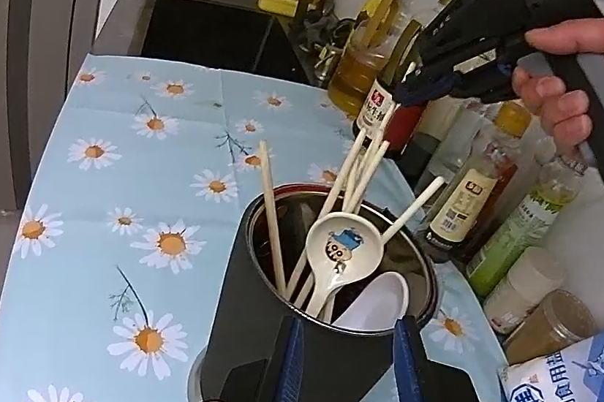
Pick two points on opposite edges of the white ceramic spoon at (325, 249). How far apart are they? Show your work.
Physical span ~ 3.9 cm
Edge pixels: (310, 228), (350, 282)
Span in the image = sqrt((350 - 310)**2 + (282 - 228)**2) = 67 px
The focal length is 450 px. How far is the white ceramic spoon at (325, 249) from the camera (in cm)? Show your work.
Distance from the camera = focal length * physical span / span in the image = 450 * 3.9 / 67 = 26.2 cm
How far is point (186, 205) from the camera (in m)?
0.439
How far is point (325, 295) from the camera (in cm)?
25.7
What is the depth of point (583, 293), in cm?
43.7
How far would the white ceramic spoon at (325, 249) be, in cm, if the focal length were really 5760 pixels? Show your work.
Distance from the camera = focal length * physical span / span in the image = 5760 * 3.9 / 67 = 335.3 cm
